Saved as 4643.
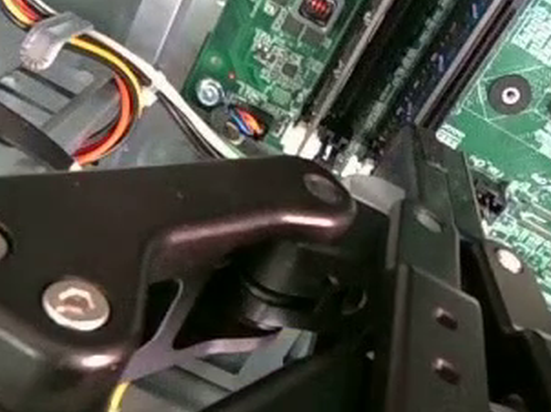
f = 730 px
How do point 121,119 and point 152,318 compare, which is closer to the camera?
point 152,318
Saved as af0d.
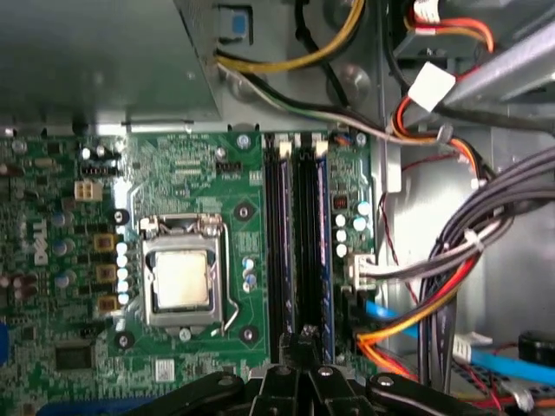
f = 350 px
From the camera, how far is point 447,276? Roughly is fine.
approximately 17 centimeters
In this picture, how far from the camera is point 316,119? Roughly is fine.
approximately 22 centimeters
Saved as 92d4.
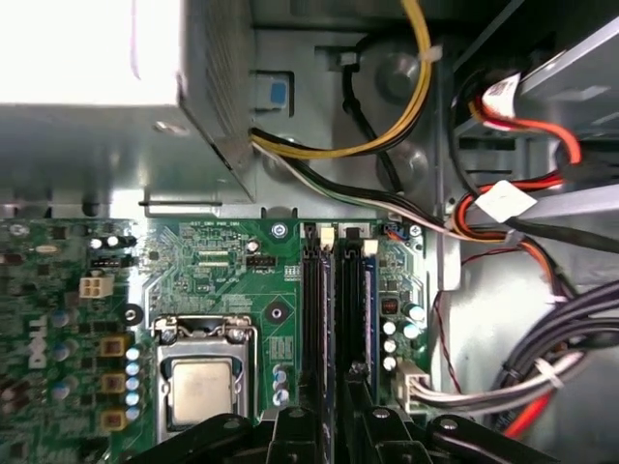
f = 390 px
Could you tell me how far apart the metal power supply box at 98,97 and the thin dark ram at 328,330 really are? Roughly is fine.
approximately 15 centimeters
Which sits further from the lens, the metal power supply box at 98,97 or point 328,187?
point 328,187
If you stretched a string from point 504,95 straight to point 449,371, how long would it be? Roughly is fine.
approximately 15 centimeters
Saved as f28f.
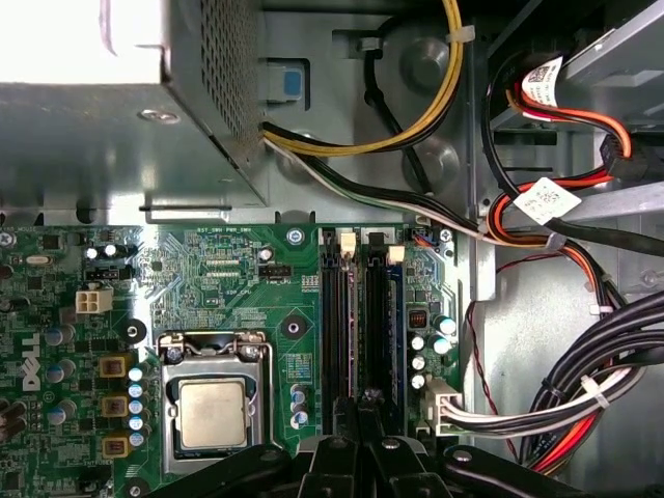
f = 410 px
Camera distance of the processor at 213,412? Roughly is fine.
approximately 19 centimeters
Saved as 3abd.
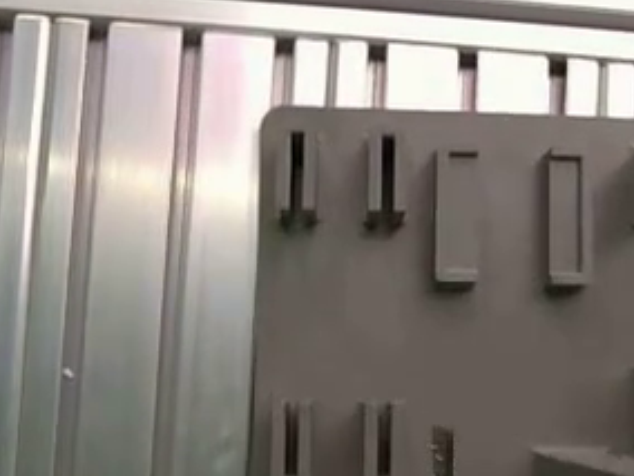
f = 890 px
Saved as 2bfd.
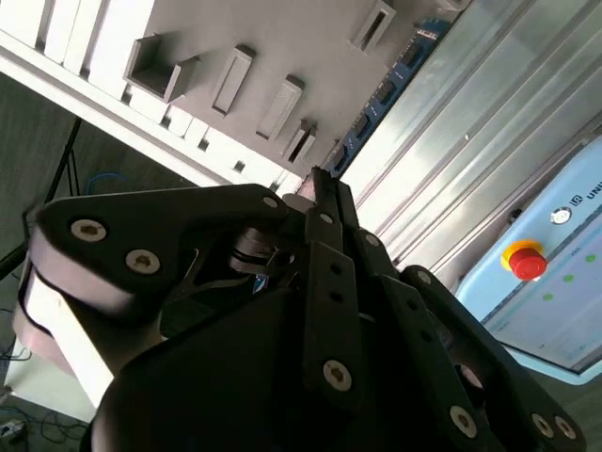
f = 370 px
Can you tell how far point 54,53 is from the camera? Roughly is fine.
approximately 32 centimeters
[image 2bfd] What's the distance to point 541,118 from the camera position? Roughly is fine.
approximately 32 centimeters
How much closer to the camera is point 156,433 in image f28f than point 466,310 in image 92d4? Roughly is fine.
3 centimeters
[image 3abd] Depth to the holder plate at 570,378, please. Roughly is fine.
approximately 36 centimeters
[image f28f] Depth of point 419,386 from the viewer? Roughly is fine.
approximately 19 centimeters
